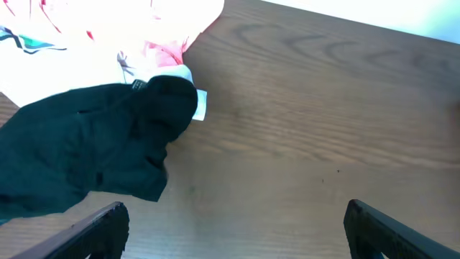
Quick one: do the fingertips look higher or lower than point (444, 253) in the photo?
higher
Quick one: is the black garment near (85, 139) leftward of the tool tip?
yes
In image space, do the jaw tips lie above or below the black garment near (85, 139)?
below
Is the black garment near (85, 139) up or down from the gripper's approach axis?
down
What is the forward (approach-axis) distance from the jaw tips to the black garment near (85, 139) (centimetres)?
19.1
